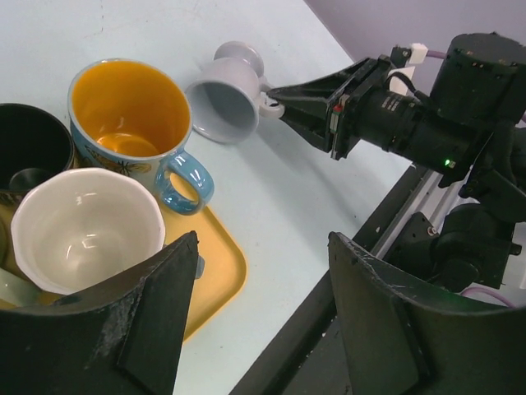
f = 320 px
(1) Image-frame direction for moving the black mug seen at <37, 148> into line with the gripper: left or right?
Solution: right
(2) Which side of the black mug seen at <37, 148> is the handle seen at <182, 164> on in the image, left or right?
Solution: right
